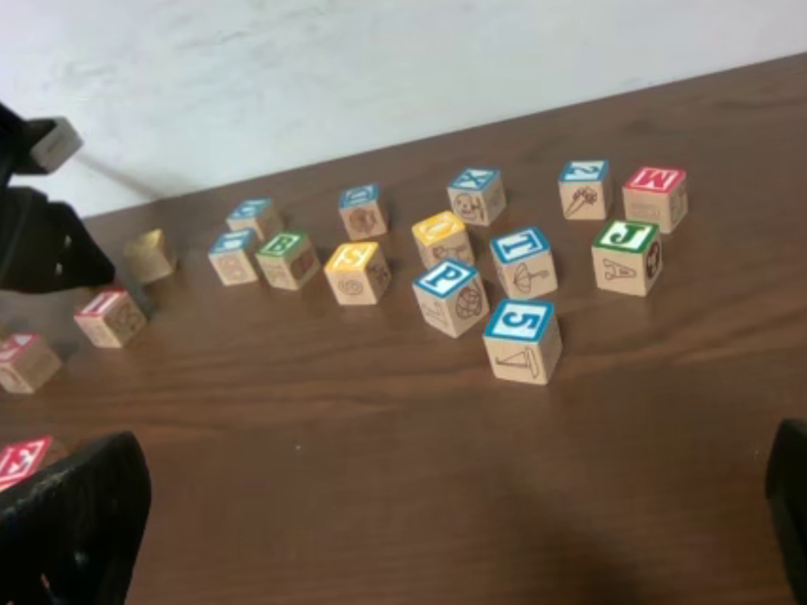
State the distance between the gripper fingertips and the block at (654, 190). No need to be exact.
About 319 mm.
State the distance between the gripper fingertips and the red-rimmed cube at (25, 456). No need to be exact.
About 325 mm.
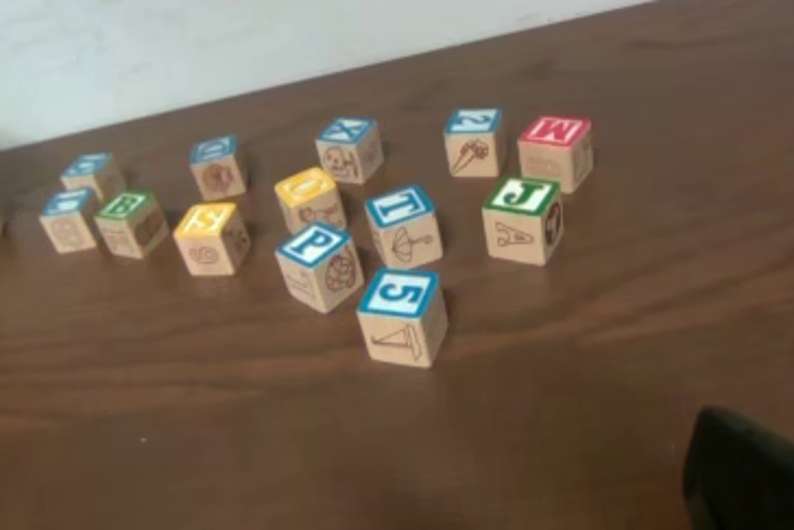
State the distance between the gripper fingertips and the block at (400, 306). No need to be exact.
About 211 mm.
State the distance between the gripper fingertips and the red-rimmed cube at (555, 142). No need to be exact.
About 319 mm.
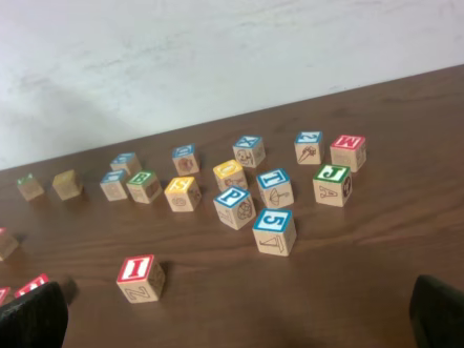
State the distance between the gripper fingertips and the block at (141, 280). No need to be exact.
About 217 mm.
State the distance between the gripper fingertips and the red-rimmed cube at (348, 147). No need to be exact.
About 320 mm.
